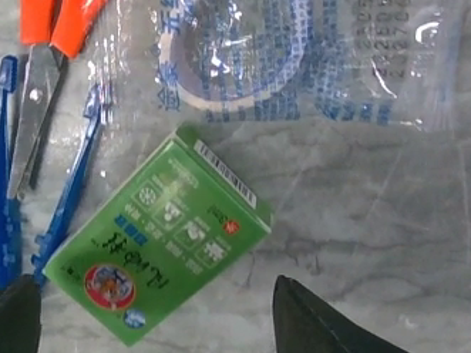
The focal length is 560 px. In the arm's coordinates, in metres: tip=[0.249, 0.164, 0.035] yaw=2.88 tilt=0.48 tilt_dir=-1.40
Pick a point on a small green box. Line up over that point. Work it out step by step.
Small green box: at (158, 234)
Where the gripper would land: (160, 279)
Error right in the picture ≈ 0.000 m
Error up in the picture ≈ 0.015 m
Picture right, in the arm's axes = (cos(yaw), sin(yaw)) = (cos(2.88), sin(2.88)) = (-0.966, 0.259)
Picture up, in the arm's axes = (-sin(yaw), cos(yaw)) = (-0.259, -0.966)
Move = error right × picture right + error up × picture up = 0.000 × (-0.966, 0.259) + 0.015 × (-0.259, -0.966) = (-0.004, -0.014) m
Target = tip + move = (0.249, 0.164) + (-0.004, -0.014) = (0.245, 0.150) m
Length of the move = √((-0.004)² + (-0.014)²) = 0.015 m
Lined up to begin with (within 0.02 m)? 0.015 < 0.02, so yes
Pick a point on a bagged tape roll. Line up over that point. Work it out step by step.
Bagged tape roll: at (308, 36)
Where the gripper would land: (160, 279)
Error right in the picture ≈ 0.034 m
Error up in the picture ≈ 0.063 m
Picture right, in the arm's axes = (cos(yaw), sin(yaw)) = (cos(2.88), sin(2.88)) = (-0.966, 0.259)
Picture up, in the arm's axes = (-sin(yaw), cos(yaw)) = (-0.259, -0.966)
Move = error right × picture right + error up × picture up = 0.034 × (-0.966, 0.259) + 0.063 × (-0.259, -0.966) = (-0.049, -0.052) m
Target = tip + move = (0.249, 0.164) + (-0.049, -0.052) = (0.200, 0.112) m
Length of the move = √((-0.049)² + (-0.052)²) = 0.071 m
Lined up to begin with (within 0.02 m)? 0.071 ≥ 0.02, so no
